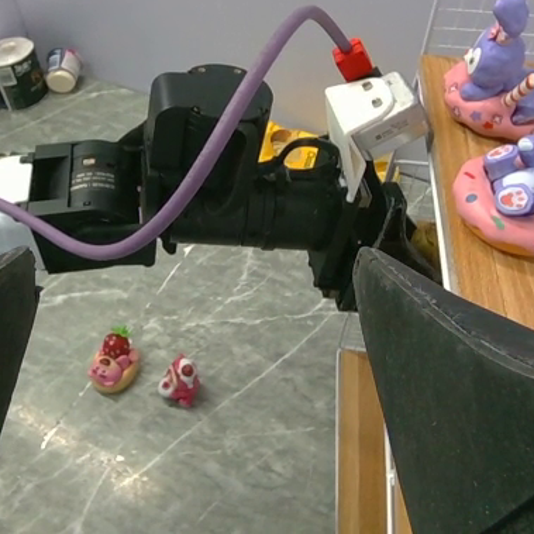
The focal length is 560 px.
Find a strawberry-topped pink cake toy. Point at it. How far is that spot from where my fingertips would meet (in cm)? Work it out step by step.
Where the fingertips would meet: pixel (193, 261), depth ≈ 14.9 cm
Strawberry-topped pink cake toy: pixel (113, 371), depth ≈ 63.7 cm
Ahead = object depth − fingertip depth = 63.7 − 14.9 = 48.8 cm
Right of the fingertips ≈ -11.0 cm
Down from the fingertips ≈ 18.7 cm
Distance = √(ahead² + right² + down²) = √(48.8² + (-11.0)² + 18.7²) = 53.4 cm
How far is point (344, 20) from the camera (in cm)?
77.8
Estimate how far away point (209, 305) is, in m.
0.732
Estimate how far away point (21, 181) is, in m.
0.339
